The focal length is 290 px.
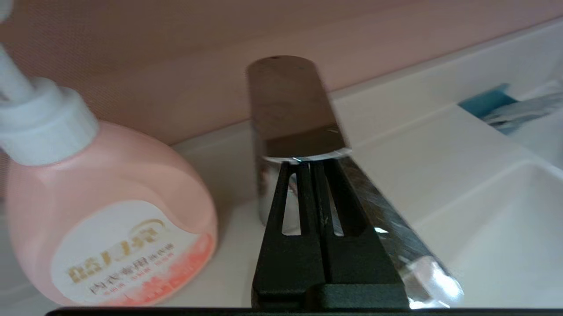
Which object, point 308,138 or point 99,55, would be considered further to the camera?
point 99,55

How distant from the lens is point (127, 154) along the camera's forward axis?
15.1 cm

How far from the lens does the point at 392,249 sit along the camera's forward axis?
0.409 feet

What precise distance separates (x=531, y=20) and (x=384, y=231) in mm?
424

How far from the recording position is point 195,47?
0.197 m

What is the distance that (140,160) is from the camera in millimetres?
157

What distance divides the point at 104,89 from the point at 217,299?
17.8 centimetres

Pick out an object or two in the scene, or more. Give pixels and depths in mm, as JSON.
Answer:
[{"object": "pink soap bottle", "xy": [101, 210], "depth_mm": 147}, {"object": "chrome faucet", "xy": [290, 105], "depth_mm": 129}]

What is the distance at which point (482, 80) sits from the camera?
14.97 inches

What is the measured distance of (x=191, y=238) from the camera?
0.697ft

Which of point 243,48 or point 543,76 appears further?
point 543,76

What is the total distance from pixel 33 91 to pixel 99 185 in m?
0.049

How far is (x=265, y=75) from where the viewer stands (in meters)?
0.155

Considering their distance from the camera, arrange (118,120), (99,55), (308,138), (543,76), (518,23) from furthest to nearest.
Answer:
(543,76), (518,23), (118,120), (99,55), (308,138)

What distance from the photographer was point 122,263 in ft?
0.586

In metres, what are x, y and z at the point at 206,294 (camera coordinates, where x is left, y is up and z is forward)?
(0.062, -0.109, 0.232)

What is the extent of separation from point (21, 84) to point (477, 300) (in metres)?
0.429

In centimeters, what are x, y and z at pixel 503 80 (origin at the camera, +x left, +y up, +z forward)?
(-31.9, 11.8, 40.3)
